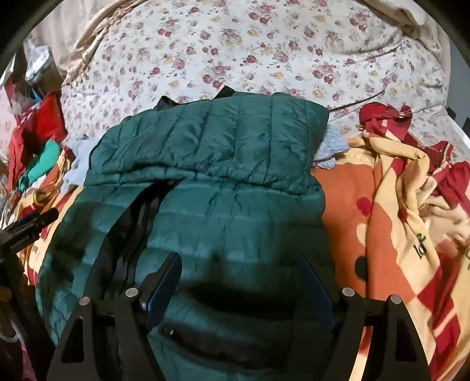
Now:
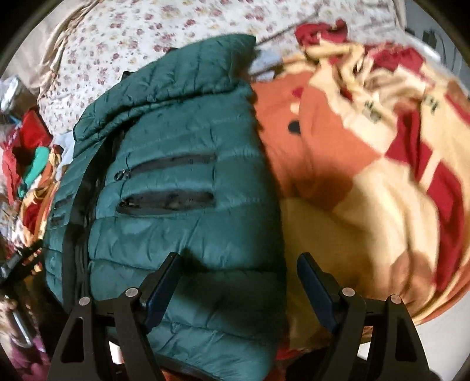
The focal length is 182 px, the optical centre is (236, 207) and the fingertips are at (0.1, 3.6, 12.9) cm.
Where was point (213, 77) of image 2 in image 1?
[290, 172]
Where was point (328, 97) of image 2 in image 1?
[392, 227]
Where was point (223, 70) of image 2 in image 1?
[300, 163]
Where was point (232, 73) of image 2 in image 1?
[308, 168]
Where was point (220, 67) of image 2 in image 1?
[297, 156]
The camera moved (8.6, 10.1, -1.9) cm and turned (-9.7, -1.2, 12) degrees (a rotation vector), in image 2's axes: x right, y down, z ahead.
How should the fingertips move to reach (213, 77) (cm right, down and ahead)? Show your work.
Same point in image 1: (290, 172)
Lens distortion: too large to triangulate
Depth by eye ≈ 21.0 cm
Right of the camera ≈ -3.3 cm
Down from the camera ≈ -18.8 cm
Offset = (right, down, depth) − fingertips = (-3.3, -18.8, 21.0) − (0.1, 3.6, 12.9) = (-3.4, -22.4, 8.1) cm
Between the fingers? no
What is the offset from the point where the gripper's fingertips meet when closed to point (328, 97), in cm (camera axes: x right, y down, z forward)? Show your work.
Same point in image 1: (392, 227)
Lens distortion: too large to triangulate
Depth by eye ≈ 18.6 cm
Right of the camera ≈ 12.3 cm
Down from the camera ≈ -14.8 cm
Offset = (right, down, depth) − fingertips = (12.3, -14.8, 18.6) − (0.1, 3.6, 12.9) = (12.2, -18.4, 5.7) cm
Between the fingers? no
